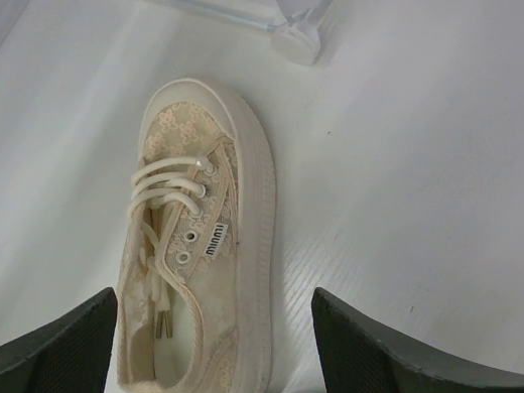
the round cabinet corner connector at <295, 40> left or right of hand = right
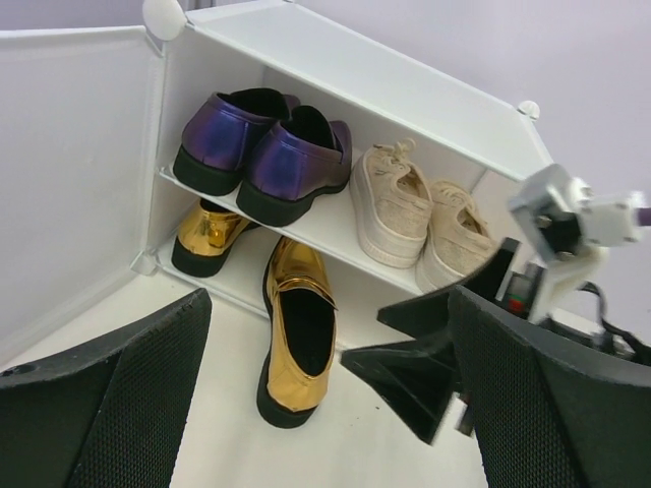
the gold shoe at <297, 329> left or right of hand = left
